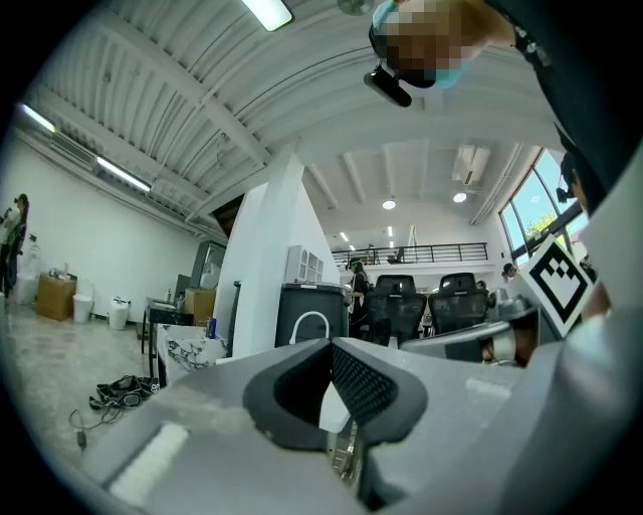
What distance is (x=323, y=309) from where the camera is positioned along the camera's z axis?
111.7 centimetres

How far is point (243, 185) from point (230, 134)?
0.766m

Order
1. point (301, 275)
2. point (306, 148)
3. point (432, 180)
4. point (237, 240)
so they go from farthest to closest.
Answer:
point (432, 180) → point (301, 275) → point (237, 240) → point (306, 148)

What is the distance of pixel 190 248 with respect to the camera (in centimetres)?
296.9

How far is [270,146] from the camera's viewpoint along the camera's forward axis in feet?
4.956

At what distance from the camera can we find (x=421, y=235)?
213.36 inches

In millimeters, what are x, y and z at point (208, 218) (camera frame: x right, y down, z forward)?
(-2496, -903, 2677)

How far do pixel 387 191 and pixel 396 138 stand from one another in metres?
4.985

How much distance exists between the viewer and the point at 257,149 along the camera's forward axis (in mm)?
1413

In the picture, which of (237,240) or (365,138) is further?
(237,240)

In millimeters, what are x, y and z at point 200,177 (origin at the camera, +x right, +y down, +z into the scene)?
(-2073, -1383, 1882)

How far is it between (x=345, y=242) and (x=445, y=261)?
4152mm

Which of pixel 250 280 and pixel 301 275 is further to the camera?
pixel 301 275

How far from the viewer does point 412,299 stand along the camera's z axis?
1083mm

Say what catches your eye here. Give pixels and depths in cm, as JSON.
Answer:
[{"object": "dark bin", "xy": [299, 300], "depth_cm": 116.5}]

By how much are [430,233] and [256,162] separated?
20.399 feet

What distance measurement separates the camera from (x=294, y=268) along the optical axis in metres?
2.532

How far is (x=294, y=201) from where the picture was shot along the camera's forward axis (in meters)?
1.381
